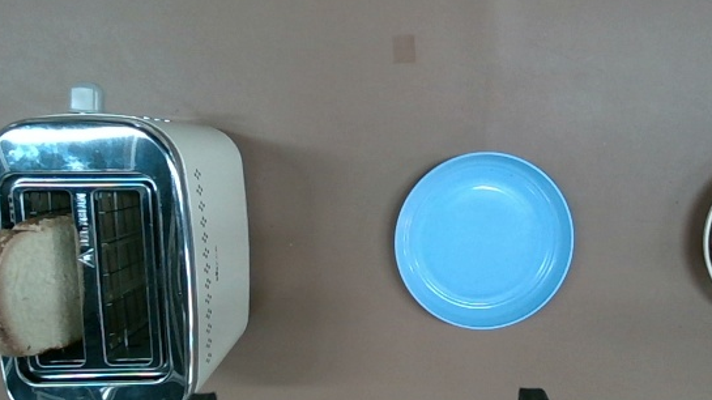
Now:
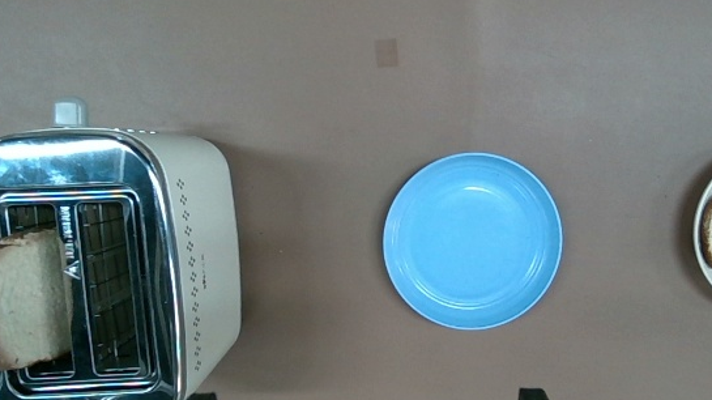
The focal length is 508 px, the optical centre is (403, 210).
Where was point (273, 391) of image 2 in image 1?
[278, 385]
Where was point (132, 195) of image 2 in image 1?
[149, 184]
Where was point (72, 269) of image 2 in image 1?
[86, 257]
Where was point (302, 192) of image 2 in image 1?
[314, 186]
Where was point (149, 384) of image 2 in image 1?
[161, 375]
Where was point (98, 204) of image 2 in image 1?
[113, 192]
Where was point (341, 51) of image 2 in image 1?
[358, 45]
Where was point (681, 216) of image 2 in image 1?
[692, 222]
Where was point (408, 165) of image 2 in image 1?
[421, 162]
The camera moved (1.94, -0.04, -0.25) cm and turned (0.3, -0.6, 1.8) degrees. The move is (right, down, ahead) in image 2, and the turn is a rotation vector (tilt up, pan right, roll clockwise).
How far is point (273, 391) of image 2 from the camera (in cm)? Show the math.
In image 1: (278, 385)
Lens distortion: small
With the camera's turn undone = (278, 385) rotated by (-0.3, 0.6, -1.8) degrees = (289, 391)
Disparity in x = 289 - 273 = 16 px
Pixels from centre = 289 - 403 = -114 px
Depth = (focal length · move right - pixels from centre · move ahead) / disparity = (508 · 1.94 - (-114) · (-0.25)) / 16 = (985.52 - 28.5) / 16 = 957.02 / 16 = 59.8 cm
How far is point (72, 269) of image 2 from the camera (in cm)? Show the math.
In image 1: (86, 257)
Lens distortion: small
With the camera's turn undone = (86, 257) rotated by (-0.3, 0.6, -1.8) degrees = (95, 269)
Disparity in x = 95 - 72 = 23 px
Pixels from centre = 95 - 403 = -308 px
Depth = (focal length · move right - pixels from centre · move ahead) / disparity = (508 · 1.94 - (-308) · (-0.25)) / 23 = (985.52 - 77) / 23 = 908.52 / 23 = 39.5 cm
